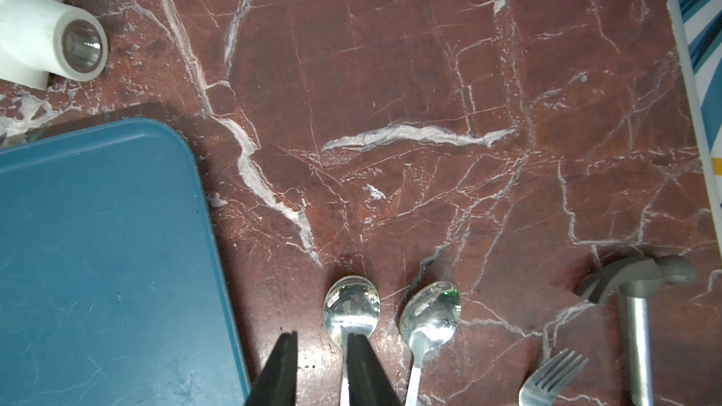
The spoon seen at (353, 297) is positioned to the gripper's right.
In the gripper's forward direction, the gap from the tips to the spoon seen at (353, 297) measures 6.0 centimetres.
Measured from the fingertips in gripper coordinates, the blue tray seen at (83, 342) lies 15.5 centimetres to the left, 7.6 centimetres down and 5.7 centimetres forward.
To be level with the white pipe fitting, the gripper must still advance 10.5 centimetres.
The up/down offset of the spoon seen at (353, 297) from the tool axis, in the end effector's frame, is 4.0 centimetres down.
